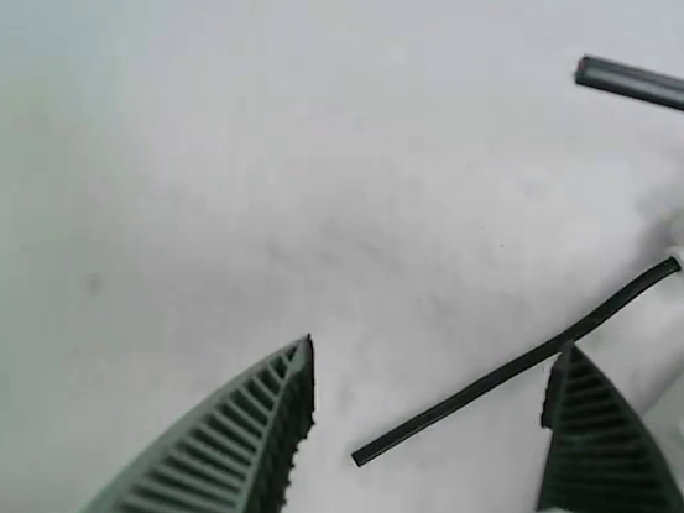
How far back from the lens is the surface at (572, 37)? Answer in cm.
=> 24.0cm.
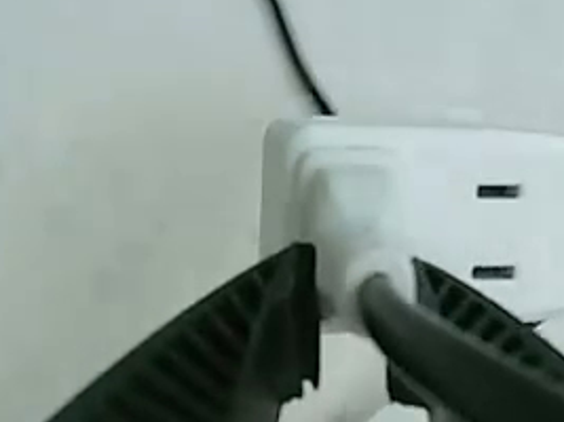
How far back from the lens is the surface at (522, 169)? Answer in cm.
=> 15.3cm.
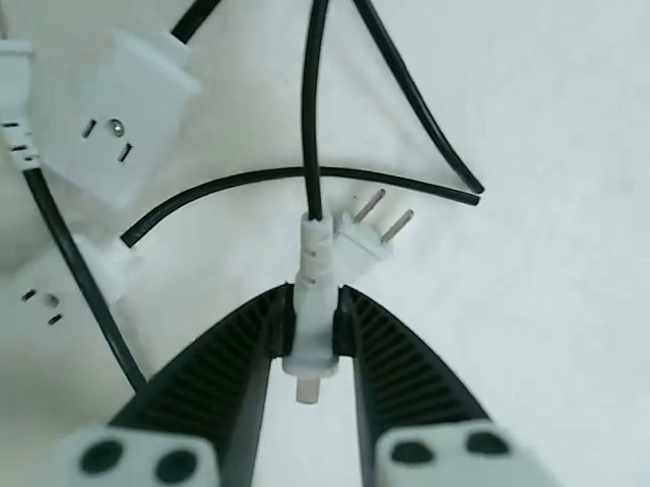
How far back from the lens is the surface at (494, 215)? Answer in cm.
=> 16.9cm.
